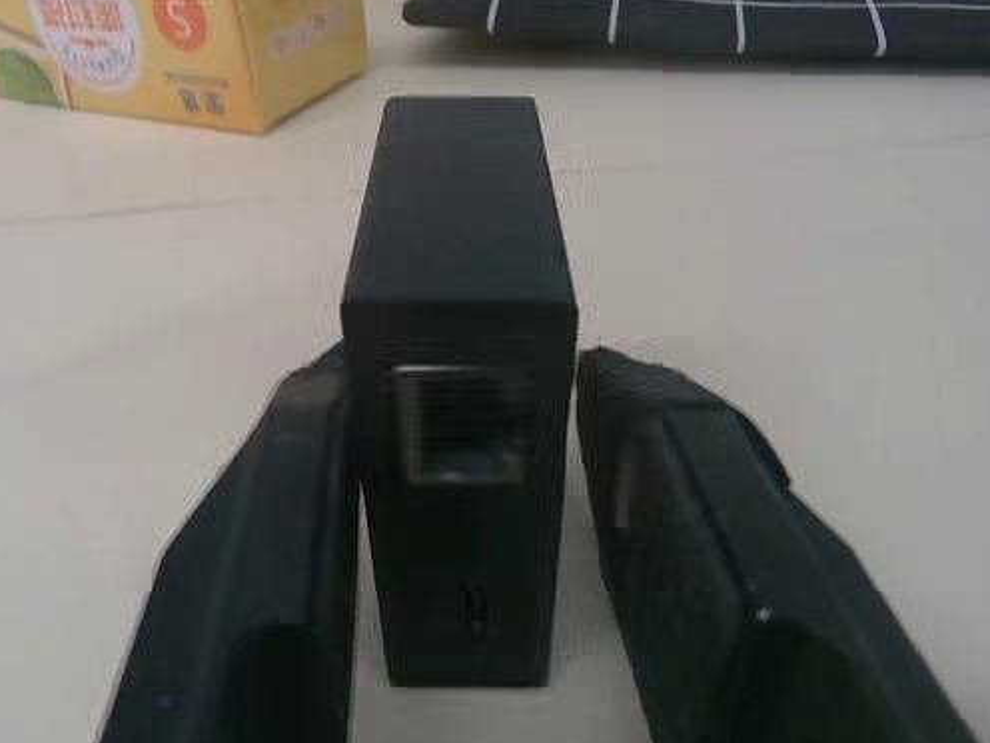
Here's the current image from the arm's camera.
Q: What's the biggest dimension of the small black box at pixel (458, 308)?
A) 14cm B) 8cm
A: B
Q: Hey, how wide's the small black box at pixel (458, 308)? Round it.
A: 2cm
